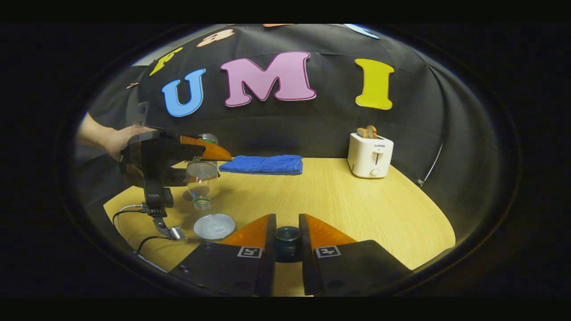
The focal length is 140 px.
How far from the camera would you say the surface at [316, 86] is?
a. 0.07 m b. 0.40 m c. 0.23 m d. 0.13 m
b.
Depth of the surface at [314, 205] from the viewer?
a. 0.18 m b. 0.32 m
b.
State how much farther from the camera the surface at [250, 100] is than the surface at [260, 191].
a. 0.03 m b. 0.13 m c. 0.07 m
c.
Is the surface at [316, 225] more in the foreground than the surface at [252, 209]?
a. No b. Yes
b.
